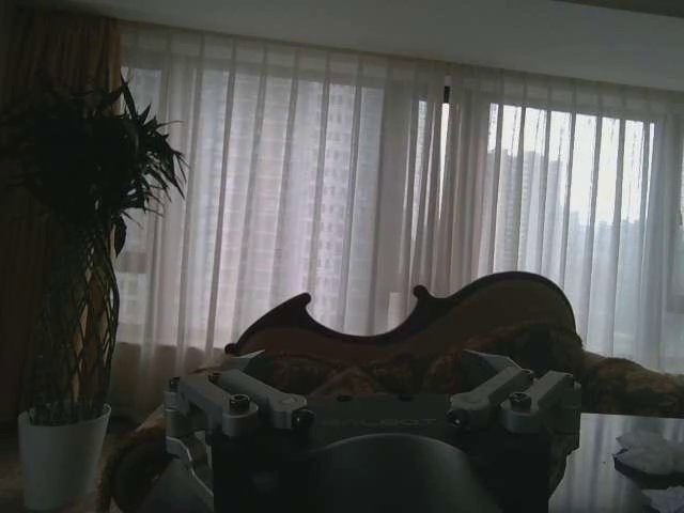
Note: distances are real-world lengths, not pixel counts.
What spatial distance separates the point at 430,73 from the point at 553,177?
1.047 metres

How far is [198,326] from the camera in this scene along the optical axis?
248.9cm

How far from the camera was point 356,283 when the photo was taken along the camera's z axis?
2.581 m

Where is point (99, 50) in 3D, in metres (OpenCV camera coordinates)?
(-1.345, -1.163, 2.305)

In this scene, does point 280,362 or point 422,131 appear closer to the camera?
point 280,362

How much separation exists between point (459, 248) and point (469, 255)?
3.35 inches

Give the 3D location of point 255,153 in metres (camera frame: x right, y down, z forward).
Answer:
(-0.524, -0.646, 2.517)

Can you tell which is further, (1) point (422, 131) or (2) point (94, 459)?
(1) point (422, 131)

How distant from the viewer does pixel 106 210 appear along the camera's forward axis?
174.3 centimetres

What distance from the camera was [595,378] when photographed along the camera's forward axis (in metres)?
1.699

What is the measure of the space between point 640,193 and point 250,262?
2592mm

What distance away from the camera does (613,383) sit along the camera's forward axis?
5.304 ft

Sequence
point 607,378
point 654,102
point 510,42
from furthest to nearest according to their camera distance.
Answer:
point 654,102, point 510,42, point 607,378

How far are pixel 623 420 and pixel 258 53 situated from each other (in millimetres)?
2558

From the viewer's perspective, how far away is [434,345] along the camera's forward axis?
1.938 m

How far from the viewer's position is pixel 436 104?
8.693ft

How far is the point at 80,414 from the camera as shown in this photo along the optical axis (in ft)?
5.748

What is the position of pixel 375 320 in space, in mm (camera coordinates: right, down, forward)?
(197, 361, 2592)

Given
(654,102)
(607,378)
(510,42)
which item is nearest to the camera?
(607,378)

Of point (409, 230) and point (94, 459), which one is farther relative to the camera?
point (409, 230)

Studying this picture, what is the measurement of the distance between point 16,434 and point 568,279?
10.887 ft

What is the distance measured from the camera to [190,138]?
2498mm

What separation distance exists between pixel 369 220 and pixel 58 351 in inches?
67.23
